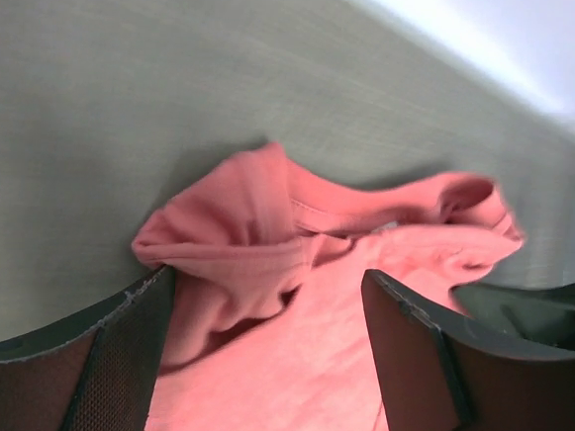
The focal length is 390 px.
Q: What distance is the spot at (x=67, y=49) from the camera at? Roughly is fine. Spell it out.
A: one hundred twenty millimetres
Q: What distance is the spot at (x=28, y=335) from the camera at? Roughly is fine. Spell it out.
A: seventy-eight millimetres
Q: What distance is the spot at (x=48, y=406) from the camera at? Roughly is fine. Spell it out.
A: sixty-three millimetres
Q: What distance is the spot at (x=79, y=138) from the camera at? Roughly is fine. Spell it out.
A: one hundred twenty-five millimetres
Q: What distance is the spot at (x=1, y=197) from the camera at? Roughly is fine. Spell it out.
A: one hundred fourteen millimetres
Q: What distance is the spot at (x=499, y=216) from the camera at? Roughly is fine. Spell it out.
A: two hundred forty-seven millimetres
